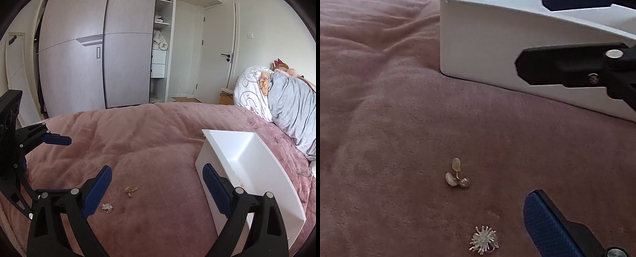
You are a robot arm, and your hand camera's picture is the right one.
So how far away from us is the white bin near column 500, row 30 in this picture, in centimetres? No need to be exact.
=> Roughly 29 cm from the viewpoint.
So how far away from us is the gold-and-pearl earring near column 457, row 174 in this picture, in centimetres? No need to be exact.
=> Roughly 23 cm from the viewpoint.
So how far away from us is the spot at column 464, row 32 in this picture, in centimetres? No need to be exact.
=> Roughly 31 cm from the viewpoint.
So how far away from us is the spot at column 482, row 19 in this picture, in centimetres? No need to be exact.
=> Roughly 29 cm from the viewpoint.
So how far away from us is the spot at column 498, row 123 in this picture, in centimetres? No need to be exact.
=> Roughly 28 cm from the viewpoint.
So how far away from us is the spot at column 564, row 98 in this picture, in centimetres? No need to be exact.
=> Roughly 33 cm from the viewpoint.
